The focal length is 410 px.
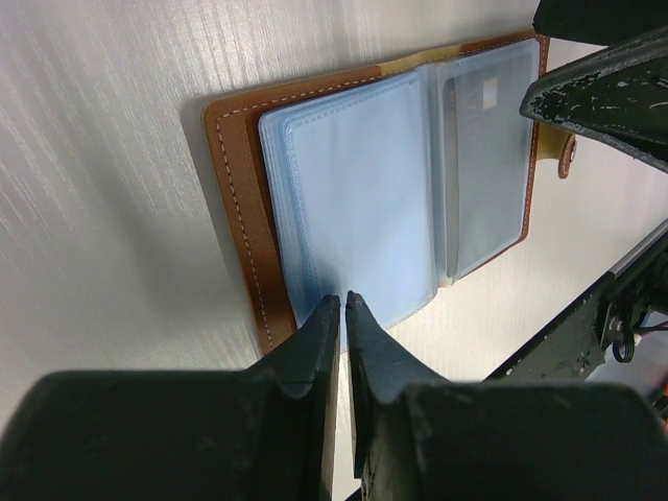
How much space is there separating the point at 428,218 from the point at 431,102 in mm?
44

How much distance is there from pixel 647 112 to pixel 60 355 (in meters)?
0.179

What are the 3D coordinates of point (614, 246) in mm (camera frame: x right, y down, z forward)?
(227, -4, 334)

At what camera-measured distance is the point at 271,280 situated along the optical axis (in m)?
0.131

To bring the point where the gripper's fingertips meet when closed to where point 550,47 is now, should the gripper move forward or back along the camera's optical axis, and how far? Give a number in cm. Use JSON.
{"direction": "forward", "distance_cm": 3.5}

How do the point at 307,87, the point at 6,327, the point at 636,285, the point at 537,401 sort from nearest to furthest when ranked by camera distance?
the point at 537,401, the point at 6,327, the point at 307,87, the point at 636,285

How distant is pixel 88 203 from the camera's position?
0.097 meters

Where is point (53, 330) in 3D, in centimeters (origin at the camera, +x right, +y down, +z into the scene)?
(-7.2, 2.0, 10.2)

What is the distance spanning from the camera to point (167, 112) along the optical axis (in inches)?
3.94

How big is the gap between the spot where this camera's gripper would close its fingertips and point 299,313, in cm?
1.7

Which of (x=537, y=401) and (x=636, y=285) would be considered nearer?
(x=537, y=401)

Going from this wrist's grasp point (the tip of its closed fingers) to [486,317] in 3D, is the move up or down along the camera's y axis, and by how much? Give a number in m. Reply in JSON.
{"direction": "down", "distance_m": 0.020}

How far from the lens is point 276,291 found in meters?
0.134

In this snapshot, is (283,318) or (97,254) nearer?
(97,254)

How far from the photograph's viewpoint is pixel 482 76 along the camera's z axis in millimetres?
152

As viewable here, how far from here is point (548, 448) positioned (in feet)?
0.099

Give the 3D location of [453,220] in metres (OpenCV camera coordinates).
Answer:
(0.048, -0.013, 0.171)

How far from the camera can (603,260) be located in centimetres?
33.1

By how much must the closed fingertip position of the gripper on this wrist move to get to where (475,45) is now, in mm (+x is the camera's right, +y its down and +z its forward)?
(50, -97, 3)

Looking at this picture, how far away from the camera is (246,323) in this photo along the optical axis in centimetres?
13.7

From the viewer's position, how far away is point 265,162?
114 mm

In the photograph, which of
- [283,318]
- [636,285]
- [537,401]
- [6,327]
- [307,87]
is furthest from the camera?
[636,285]

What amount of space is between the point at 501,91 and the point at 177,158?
5.01 inches

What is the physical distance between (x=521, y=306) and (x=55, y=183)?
257 millimetres

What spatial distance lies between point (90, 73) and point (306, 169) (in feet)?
0.187

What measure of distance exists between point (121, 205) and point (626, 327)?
418 mm

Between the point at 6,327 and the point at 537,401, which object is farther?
the point at 6,327
